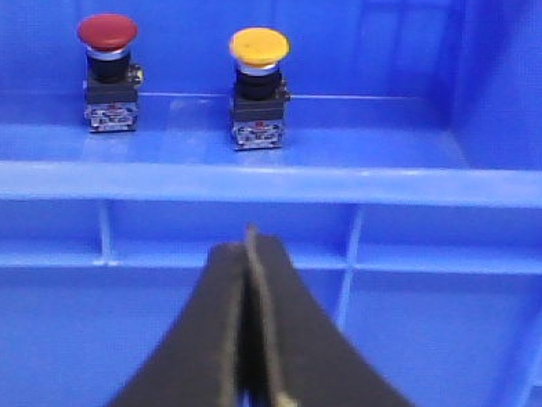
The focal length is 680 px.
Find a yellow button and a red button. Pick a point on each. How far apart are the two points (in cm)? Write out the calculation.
Yellow button: pixel (257, 47), depth ≈ 43.4 cm
Red button: pixel (101, 31), depth ≈ 44.6 cm
Difference across the image ≈ 10.3 cm
Depth difference = 44.6 - 43.4 = 1.2 cm
Total distance = sqrt(difference across the image^2 + depth difference^2) = sqrt(10.3^2 + 1.2^2) = 10.4 cm
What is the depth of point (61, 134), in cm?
47.7
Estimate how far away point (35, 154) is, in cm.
45.8
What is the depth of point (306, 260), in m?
0.193
